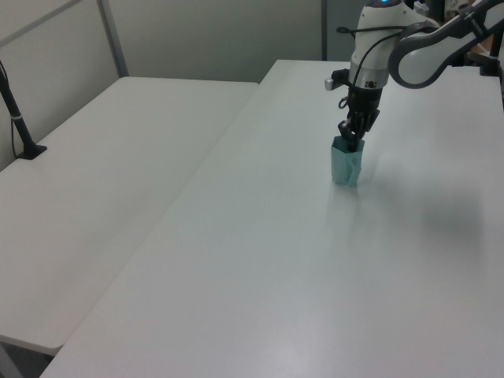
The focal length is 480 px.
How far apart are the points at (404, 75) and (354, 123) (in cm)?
21.9
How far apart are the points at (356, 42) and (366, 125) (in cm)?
21.4
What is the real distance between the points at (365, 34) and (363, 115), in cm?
20.1
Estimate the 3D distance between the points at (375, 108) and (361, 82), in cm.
8.1
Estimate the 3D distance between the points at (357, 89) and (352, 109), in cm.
4.7
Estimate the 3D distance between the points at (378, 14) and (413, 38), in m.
0.091
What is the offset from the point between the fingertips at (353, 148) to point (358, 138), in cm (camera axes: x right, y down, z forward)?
0.9, -2.4, -1.4
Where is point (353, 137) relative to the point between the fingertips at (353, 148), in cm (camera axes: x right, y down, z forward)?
-1.4, -2.2, -5.5
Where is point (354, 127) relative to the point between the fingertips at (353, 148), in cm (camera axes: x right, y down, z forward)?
-0.9, -4.7, -5.2
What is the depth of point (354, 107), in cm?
109.8
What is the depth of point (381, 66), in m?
1.020
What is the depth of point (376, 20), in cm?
96.3
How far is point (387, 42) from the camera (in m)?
0.985
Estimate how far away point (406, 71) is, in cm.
91.4
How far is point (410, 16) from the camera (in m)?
0.966
